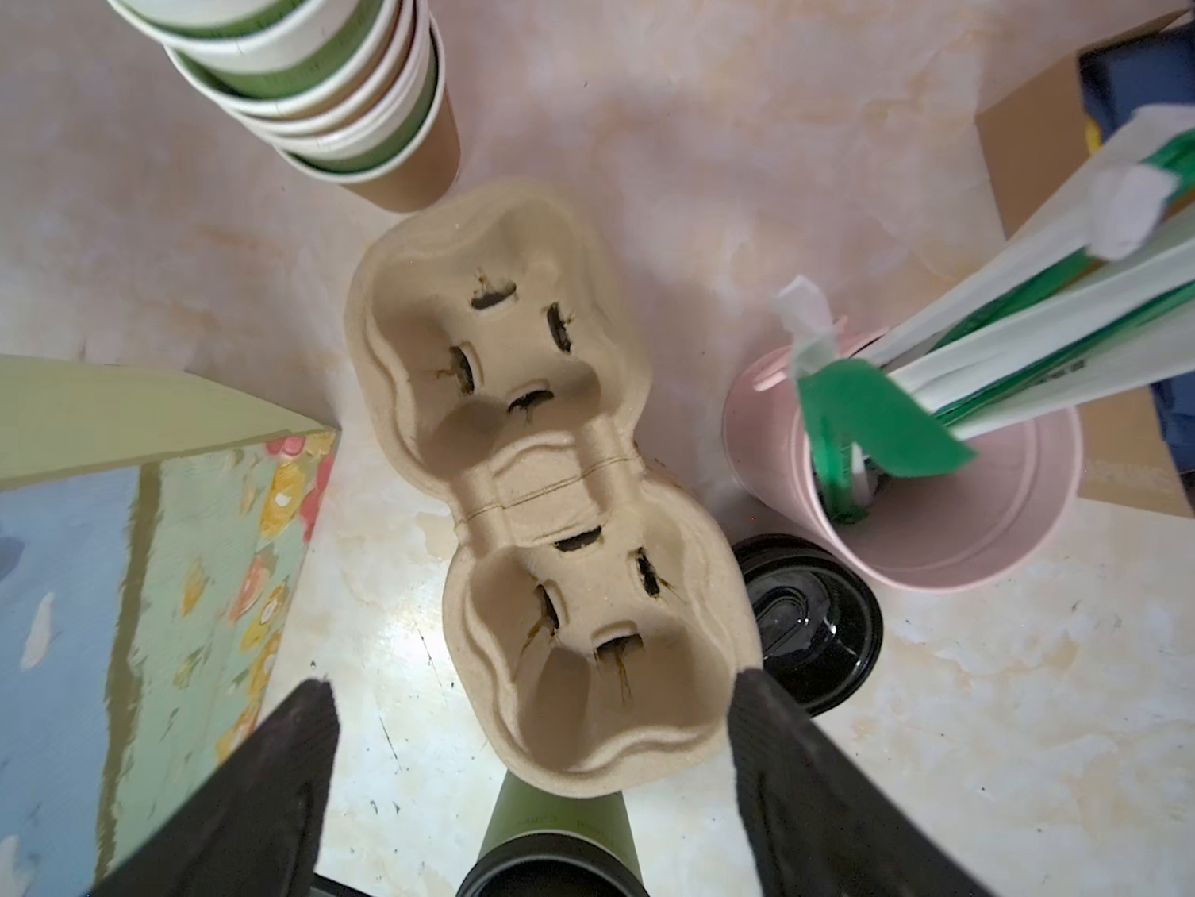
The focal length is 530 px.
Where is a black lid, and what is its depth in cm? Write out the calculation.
Pixel: (818, 617)
Opposite edges: (795, 537), (838, 703)
Apparent size = √((838 − 795)² + (703 − 537)²) = 171 px
Physical size ≈ 8.7 cm
Distance from the camera = focal length × physical size / apparent size = 530 × 8.7 / 171 = 27.0 cm
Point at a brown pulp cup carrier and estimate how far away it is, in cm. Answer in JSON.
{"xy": [601, 633], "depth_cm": 23.4}
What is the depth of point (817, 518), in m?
0.198
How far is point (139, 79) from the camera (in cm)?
34.2
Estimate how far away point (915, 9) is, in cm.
29.9
